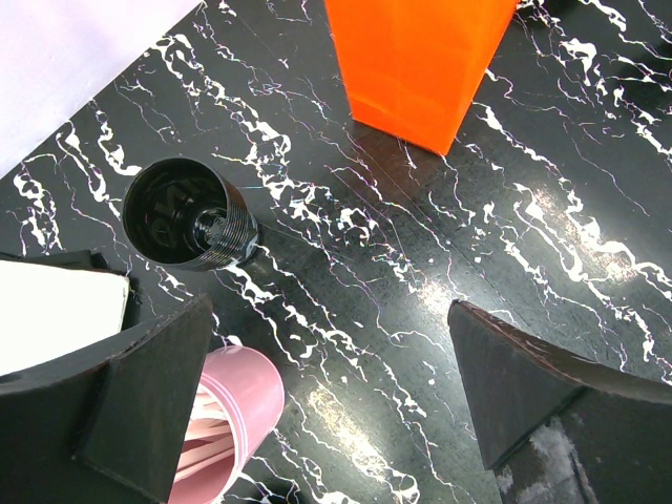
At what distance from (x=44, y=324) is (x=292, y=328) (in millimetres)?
261

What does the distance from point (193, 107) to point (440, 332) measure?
37.9cm

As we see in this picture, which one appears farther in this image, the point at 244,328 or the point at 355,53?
the point at 244,328

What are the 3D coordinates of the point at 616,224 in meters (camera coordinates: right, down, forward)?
(0.294, -0.033, 0.426)

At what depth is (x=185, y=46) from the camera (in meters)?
0.486

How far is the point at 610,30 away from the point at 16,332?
2.362 feet

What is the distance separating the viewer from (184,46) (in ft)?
1.596

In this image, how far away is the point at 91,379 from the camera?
0.075 metres

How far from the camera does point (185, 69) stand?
0.483 metres

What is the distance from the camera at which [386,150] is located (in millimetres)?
454

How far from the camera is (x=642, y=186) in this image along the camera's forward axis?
1.406 ft

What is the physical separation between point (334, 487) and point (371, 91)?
0.396 meters

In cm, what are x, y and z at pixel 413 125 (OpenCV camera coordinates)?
(7.5, -12.9, 40.6)

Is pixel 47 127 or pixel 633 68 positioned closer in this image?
pixel 633 68

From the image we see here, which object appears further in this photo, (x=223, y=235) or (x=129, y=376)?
(x=223, y=235)

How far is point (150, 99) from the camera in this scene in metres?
0.483

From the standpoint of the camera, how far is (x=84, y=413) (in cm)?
7.3

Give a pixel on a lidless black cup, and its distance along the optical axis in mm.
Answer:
(189, 213), 399 mm
